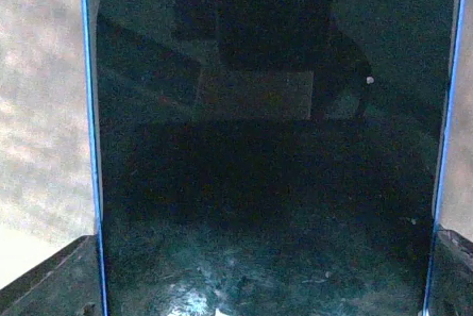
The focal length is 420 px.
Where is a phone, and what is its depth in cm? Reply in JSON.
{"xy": [273, 17], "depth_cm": 7.8}
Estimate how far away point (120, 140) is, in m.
0.08
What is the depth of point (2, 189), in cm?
9.5
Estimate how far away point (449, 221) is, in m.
0.10
